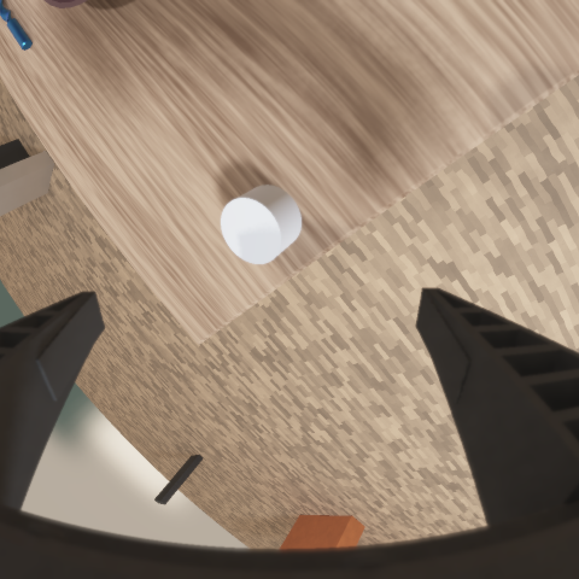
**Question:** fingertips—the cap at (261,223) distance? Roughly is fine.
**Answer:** 6 centimetres

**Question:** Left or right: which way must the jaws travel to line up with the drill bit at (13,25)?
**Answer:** left

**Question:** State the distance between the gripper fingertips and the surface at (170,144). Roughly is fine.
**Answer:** 12 centimetres

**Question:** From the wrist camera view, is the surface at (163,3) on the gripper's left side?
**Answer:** yes

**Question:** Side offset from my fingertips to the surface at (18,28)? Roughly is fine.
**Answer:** 18 centimetres left

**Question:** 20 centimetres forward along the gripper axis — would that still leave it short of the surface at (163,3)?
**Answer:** no

